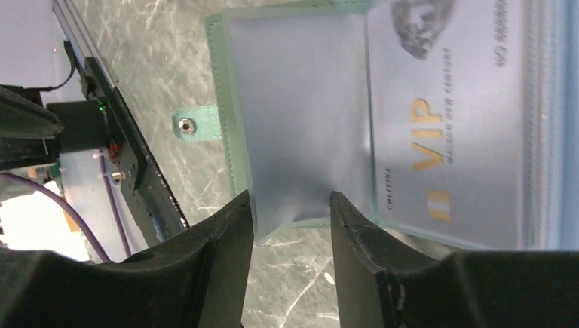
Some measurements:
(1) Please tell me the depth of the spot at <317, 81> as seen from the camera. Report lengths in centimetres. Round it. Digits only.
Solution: 14
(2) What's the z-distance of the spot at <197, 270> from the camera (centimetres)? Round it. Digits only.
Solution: 7
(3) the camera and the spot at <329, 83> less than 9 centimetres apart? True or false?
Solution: False
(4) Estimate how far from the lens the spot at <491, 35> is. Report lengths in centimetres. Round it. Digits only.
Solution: 10
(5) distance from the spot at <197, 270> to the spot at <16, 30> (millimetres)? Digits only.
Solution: 700
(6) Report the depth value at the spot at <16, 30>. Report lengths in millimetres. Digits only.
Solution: 560
